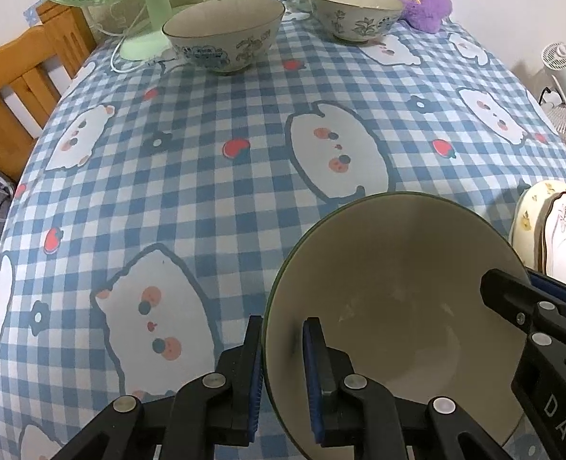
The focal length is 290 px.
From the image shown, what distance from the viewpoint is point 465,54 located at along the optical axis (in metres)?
0.33

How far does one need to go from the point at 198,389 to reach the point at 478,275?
130 mm

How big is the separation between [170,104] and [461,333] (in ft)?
1.02

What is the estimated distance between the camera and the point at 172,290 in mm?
179

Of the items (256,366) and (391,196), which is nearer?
(256,366)

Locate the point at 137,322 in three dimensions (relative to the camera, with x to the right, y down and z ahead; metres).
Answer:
(-0.096, 0.059, 0.169)

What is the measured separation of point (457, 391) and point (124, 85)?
1.389 ft

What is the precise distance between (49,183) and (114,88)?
5.81 inches

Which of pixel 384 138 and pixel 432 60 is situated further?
pixel 432 60

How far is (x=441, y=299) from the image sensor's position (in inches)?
5.19

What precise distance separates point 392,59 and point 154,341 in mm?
387

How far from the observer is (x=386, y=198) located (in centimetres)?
12.2

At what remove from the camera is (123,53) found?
1.090 feet

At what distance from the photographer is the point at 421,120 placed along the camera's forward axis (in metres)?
0.25

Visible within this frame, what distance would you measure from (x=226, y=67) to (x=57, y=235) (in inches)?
8.77

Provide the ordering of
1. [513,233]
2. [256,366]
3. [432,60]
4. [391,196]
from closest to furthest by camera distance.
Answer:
[256,366] → [391,196] → [513,233] → [432,60]

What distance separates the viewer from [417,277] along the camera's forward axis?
0.14 metres

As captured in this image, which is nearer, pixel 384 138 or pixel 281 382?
pixel 281 382

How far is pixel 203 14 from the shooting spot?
0.26 metres

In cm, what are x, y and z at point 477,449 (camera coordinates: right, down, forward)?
(4.7, 5.2, 4.3)

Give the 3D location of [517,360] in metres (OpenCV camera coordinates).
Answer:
(0.108, 0.057, 0.091)

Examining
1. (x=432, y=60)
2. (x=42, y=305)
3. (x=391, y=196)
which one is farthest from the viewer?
(x=432, y=60)

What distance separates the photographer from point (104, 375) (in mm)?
151
